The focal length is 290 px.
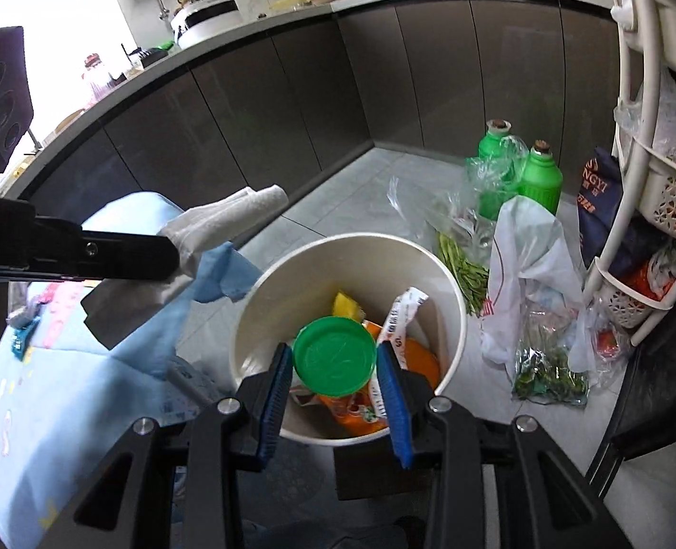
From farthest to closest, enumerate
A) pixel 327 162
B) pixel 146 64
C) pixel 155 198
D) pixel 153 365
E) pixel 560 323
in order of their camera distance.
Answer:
pixel 327 162, pixel 146 64, pixel 560 323, pixel 155 198, pixel 153 365

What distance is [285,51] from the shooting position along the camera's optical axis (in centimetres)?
88.7

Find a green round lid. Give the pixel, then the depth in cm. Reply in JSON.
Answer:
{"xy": [335, 358], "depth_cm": 12.4}

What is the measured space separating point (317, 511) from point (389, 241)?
0.635 m

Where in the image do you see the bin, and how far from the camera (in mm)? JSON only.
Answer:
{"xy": [449, 293], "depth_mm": 224}

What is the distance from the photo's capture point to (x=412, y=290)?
0.920 ft

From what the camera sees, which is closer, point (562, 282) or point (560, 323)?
point (562, 282)

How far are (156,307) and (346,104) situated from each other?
4.503 feet

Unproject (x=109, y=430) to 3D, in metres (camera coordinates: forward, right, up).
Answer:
(0.112, -0.133, -0.090)

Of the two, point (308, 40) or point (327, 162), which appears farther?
point (327, 162)

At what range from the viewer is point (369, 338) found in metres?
0.128

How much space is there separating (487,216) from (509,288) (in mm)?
193

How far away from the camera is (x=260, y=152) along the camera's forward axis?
104.0cm

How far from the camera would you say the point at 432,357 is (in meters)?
0.308

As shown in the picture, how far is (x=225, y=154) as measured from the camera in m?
0.944

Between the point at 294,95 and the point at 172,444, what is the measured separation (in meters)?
1.234

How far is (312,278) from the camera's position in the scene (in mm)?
312

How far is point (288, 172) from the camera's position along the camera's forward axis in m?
1.172

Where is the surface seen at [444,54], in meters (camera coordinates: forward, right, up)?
(0.787, 0.385, 0.796)
